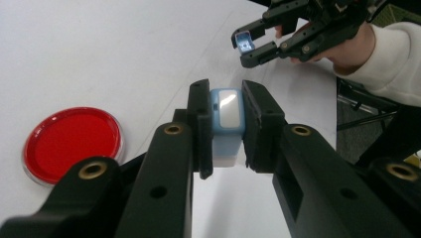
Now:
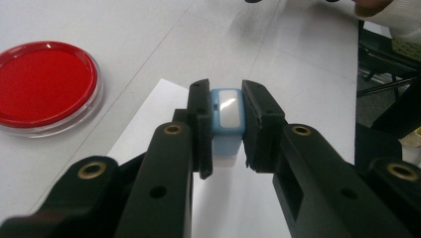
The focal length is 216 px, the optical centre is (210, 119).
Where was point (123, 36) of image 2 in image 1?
[139, 96]
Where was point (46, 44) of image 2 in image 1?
[78, 109]
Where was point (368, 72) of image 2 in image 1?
[356, 102]
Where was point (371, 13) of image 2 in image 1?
[347, 72]
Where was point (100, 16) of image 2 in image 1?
[120, 78]
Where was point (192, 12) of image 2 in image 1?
[196, 73]
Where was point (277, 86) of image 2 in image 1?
hidden
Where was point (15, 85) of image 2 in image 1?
[54, 147]
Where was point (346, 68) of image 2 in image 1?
[327, 121]
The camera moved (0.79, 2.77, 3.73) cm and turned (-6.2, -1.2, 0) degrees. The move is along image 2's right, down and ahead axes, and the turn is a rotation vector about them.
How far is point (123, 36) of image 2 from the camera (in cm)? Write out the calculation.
Match in image 1: (139, 96)
Lens distortion: small
With the camera's turn undone = (139, 96) rotated by (6.2, 1.2, 0) degrees = (143, 72)
Disparity in y = 72 − 36 = 36 px
Pixels from centre = 72 − 119 = -47 px
Depth = (focal length × move down − pixels from centre × move ahead) ÷ disparity = (216 × 2.77 − (-47) × 3.73) ÷ 36 = (598.32 − (-175.31)) ÷ 36 = 773.63 ÷ 36 = 21.5 cm
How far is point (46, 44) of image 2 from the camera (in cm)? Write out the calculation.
Match in image 1: (78, 109)
Lens distortion: small
With the camera's turn undone = (78, 109) rotated by (6.2, 1.2, 0) degrees = (83, 86)
Disparity in y = 86 − 44 = 42 px
Pixels from centre = 86 − 119 = -33 px
Depth = (focal length × move down − pixels from centre × move ahead) ÷ disparity = (216 × 2.77 − (-33) × 3.73) ÷ 42 = (598.32 − (-123.09)) ÷ 42 = 721.41 ÷ 42 = 17.2 cm
